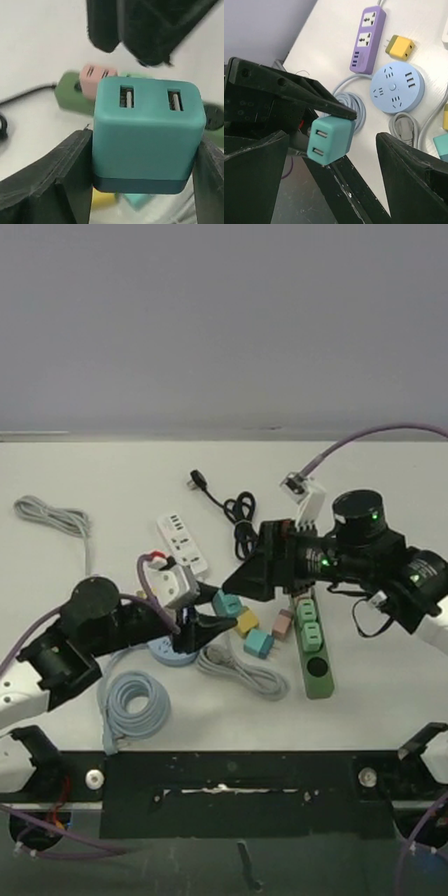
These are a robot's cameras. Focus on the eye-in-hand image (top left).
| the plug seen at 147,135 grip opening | 3.8 cm |
